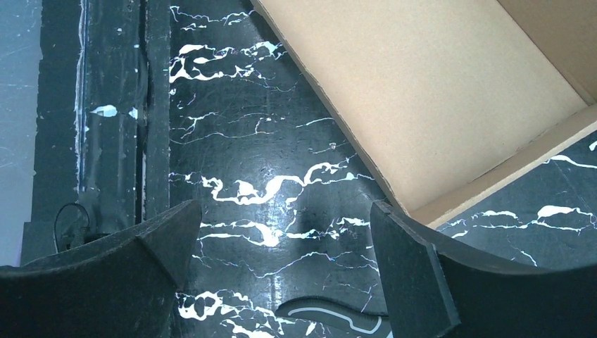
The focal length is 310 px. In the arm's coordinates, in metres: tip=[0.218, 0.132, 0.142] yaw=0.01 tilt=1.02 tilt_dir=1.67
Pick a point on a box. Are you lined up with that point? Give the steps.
Box: pixel (453, 82)
Going straight down, the gripper lands at: (308, 211)
Error right in the picture ≈ 0.131 m
Error up in the picture ≈ 0.112 m
Picture right, in the arm's axes = (cos(yaw), sin(yaw)) = (cos(0.01), sin(0.01)) = (1.000, 0.010)
Picture up, in the arm's axes = (-sin(yaw), cos(yaw)) = (-0.010, 1.000)
Move = error right · picture right + error up · picture up = 0.131 · (1.000, 0.010) + 0.112 · (-0.010, 1.000) = (0.130, 0.113) m
Target = tip + move = (0.218, 0.132) + (0.130, 0.113) = (0.348, 0.245) m
Length of the move = √(0.130² + 0.113²) = 0.172 m
Lined up (within 0.02 m)? 0.172 ≥ 0.02, so no
